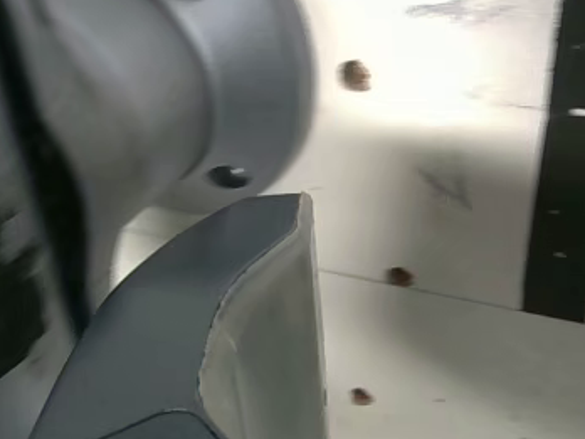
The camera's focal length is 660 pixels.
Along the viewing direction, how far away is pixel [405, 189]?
Approximately 19.9 cm.
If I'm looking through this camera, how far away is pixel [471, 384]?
Approximately 23.1 cm.
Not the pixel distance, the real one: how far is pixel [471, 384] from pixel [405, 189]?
Approximately 8.1 cm.
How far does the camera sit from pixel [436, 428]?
Approximately 25.3 cm.
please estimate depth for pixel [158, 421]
Approximately 7.3 cm.
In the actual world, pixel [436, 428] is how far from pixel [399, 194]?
Approximately 10.6 cm.
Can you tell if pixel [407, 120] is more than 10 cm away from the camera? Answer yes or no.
Yes.
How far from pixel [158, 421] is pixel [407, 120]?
Approximately 13.3 cm.
